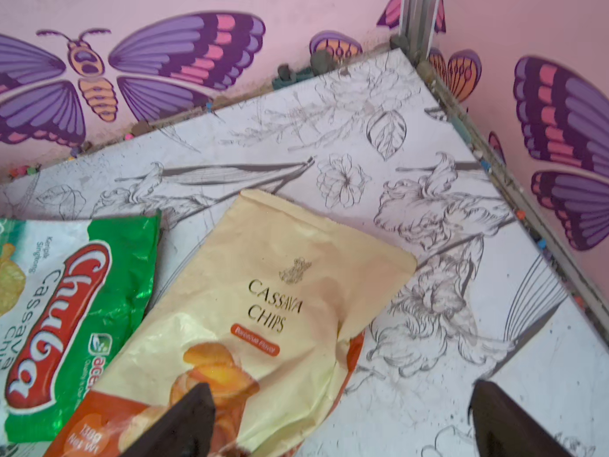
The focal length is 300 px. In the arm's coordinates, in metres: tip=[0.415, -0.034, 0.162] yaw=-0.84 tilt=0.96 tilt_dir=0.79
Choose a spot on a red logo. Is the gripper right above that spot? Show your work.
Red logo: at (29, 391)
Spot straight below the gripper: (362, 402)
Gap right in the image ≈ -0.260 m
Gap up in the image ≈ 0.005 m
Image right, in the arm's axes = (cos(yaw), sin(yaw)) = (cos(-0.84), sin(-0.84)) = (0.667, -0.745)
Image up, in the arm's axes = (-sin(yaw), cos(yaw)) = (0.745, 0.667)
Move = gap right × image right + gap up × image up = -0.260 × (0.667, -0.745) + 0.005 × (0.745, 0.667) = (-0.170, 0.197) m
Target = tip + move = (0.415, -0.034) + (-0.170, 0.197) = (0.245, 0.163) m
Distance to move = √((-0.170)² + 0.197²) = 0.260 m
Lined up (within 0.02 m)? 0.260 ≥ 0.02, so no
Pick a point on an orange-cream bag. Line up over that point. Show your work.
Orange-cream bag: at (259, 318)
Spot straight below the gripper: (362, 402)
Gap right in the image ≈ -0.082 m
Gap up in the image ≈ 0.056 m
Image right, in the arm's axes = (cos(yaw), sin(yaw)) = (cos(-0.84), sin(-0.84)) = (0.667, -0.745)
Image up, in the arm's axes = (-sin(yaw), cos(yaw)) = (0.745, 0.667)
Move = gap right × image right + gap up × image up = -0.082 × (0.667, -0.745) + 0.056 × (0.745, 0.667) = (-0.013, 0.098) m
Target = tip + move = (0.415, -0.034) + (-0.013, 0.098) = (0.402, 0.064) m
Distance to move = √((-0.013)² + 0.098²) = 0.099 m
Lined up already (within 0.02 m)? 0.099 ≥ 0.02, so no
